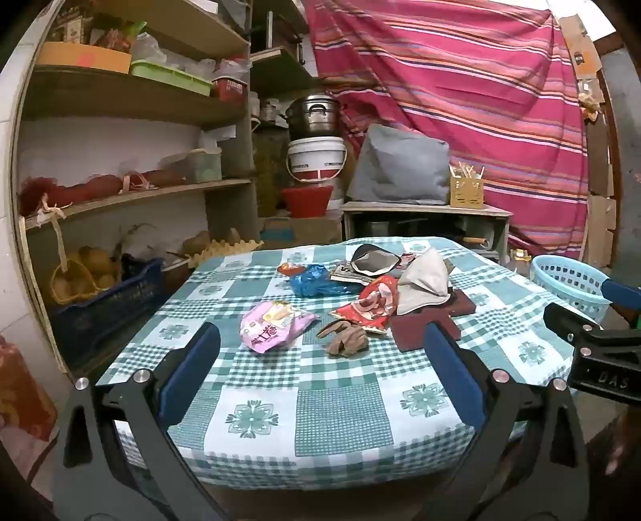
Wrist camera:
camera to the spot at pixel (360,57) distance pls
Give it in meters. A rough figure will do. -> around 1.08 m
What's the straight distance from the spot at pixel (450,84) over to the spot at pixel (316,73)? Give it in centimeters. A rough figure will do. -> around 80 cm
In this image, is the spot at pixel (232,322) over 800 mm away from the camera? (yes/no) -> no
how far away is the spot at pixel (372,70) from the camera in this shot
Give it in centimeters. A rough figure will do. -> around 110 cm
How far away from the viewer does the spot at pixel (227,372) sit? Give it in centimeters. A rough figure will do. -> around 24 cm
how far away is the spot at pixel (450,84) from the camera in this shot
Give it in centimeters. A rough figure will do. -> around 100 cm
